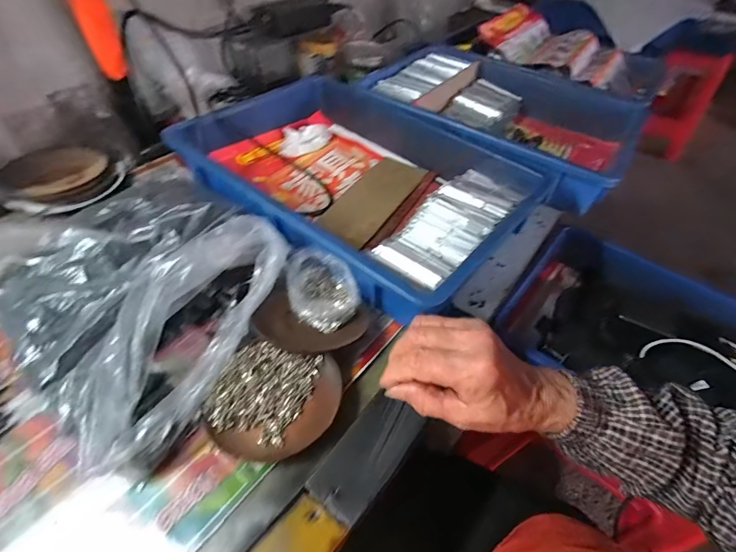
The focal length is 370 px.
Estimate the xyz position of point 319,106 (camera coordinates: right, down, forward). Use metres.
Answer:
(-0.081, -0.292, 0.651)

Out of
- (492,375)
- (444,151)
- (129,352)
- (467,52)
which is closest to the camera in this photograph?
(492,375)

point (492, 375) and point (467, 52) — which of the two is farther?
point (467, 52)

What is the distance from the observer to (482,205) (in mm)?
470

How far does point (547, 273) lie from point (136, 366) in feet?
2.061

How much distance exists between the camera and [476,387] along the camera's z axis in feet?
0.720

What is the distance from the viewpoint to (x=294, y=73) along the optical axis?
0.702 meters

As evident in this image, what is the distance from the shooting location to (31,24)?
472 mm

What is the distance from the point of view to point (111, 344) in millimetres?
313

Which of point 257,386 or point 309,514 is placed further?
point 257,386

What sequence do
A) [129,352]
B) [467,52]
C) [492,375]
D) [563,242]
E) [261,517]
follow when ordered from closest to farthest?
1. [492,375]
2. [261,517]
3. [129,352]
4. [563,242]
5. [467,52]

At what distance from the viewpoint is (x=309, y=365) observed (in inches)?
13.49

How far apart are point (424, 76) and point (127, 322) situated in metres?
0.615

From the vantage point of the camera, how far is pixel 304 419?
1.010ft

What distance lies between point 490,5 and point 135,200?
1348mm

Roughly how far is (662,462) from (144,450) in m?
0.377

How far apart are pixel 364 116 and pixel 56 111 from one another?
42.3 centimetres

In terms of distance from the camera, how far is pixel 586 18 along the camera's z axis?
1.049 m

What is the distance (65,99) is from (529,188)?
0.622 m

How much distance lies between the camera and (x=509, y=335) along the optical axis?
0.472 m

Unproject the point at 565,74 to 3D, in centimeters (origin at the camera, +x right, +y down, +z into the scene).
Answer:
(38.4, -38.8, 70.2)

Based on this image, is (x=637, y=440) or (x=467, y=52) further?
(x=467, y=52)

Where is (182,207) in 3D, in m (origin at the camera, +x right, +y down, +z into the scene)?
(-0.212, -0.078, 0.437)
